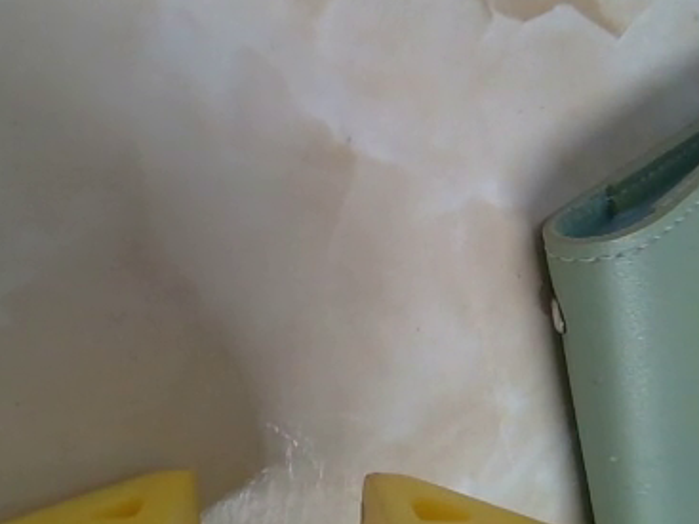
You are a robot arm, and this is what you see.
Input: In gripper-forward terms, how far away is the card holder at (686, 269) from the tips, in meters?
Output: Roughly 0.038 meters
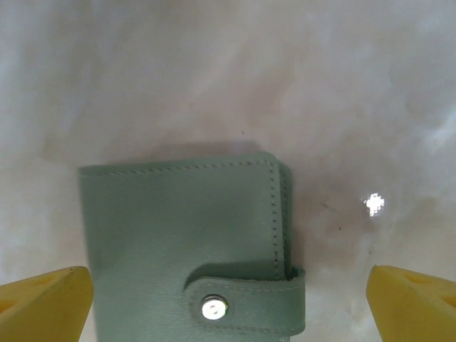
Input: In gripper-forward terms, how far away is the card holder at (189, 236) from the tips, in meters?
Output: Roughly 0.013 meters
